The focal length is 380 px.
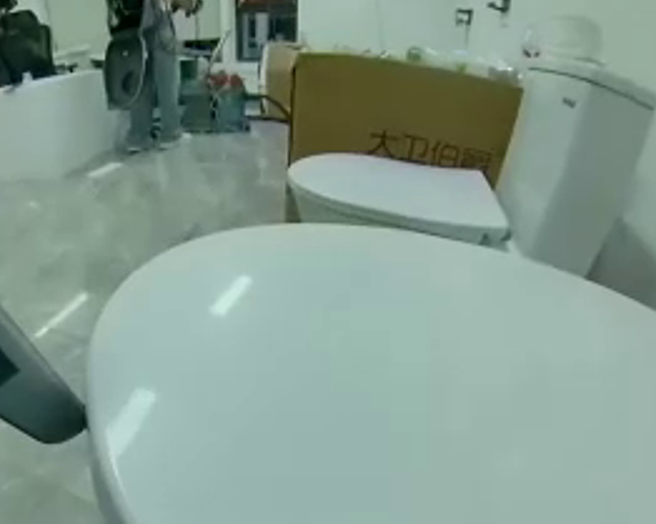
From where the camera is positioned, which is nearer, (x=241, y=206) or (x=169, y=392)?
(x=169, y=392)

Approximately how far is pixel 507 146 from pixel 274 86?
263.7 cm

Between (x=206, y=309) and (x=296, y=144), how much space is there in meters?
1.111

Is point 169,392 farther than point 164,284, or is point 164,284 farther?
point 164,284

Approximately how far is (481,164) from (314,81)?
1.646ft

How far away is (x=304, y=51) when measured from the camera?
1067 mm

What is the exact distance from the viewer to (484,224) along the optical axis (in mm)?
680

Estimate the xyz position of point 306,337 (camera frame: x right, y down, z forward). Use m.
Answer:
(-0.008, 0.030, 0.153)

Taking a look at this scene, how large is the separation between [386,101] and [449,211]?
518 millimetres

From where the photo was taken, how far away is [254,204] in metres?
1.809

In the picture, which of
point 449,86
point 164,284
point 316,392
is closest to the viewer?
point 316,392

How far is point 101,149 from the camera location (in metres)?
2.435

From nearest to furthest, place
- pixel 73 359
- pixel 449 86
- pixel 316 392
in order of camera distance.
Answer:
pixel 316 392 < pixel 73 359 < pixel 449 86

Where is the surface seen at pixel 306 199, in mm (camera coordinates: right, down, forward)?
(-38, -119, 756)

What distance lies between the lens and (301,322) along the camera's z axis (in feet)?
0.518

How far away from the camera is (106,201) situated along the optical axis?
1.699 metres

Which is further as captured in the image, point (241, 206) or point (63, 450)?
point (241, 206)

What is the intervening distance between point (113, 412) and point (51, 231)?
1703 millimetres

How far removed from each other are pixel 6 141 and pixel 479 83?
2.494m

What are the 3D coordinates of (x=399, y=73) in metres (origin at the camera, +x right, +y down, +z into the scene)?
(0.205, -0.498, 1.063)

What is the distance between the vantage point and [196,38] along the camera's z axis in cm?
440.5

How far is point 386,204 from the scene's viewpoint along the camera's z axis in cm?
71.9

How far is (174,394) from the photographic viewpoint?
116 mm
